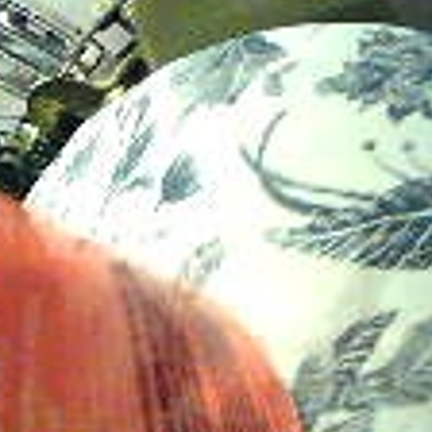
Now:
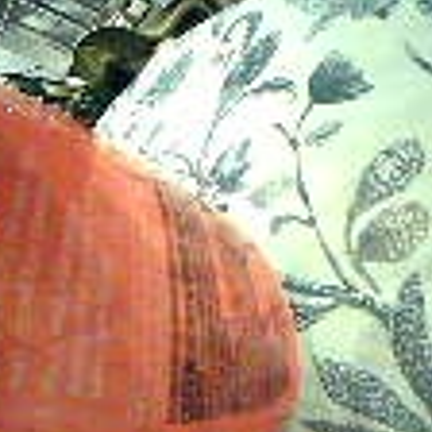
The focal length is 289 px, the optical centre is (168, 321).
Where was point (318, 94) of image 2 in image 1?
[166, 193]
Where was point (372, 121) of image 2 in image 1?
[193, 222]
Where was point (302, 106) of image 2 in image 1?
[154, 204]
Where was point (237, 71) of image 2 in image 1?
[121, 163]
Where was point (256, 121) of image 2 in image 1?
[123, 218]
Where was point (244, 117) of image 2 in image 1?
[118, 213]
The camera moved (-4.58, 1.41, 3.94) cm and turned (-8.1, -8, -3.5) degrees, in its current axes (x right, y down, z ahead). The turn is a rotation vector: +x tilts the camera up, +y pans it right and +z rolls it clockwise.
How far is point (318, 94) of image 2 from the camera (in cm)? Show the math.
Match in image 1: (166, 193)
Lens distortion: too large to triangulate
Depth ≈ 10.2 cm
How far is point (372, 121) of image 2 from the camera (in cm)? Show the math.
Match in image 1: (193, 222)
Lens distortion: too large to triangulate
Depth ≈ 8.2 cm
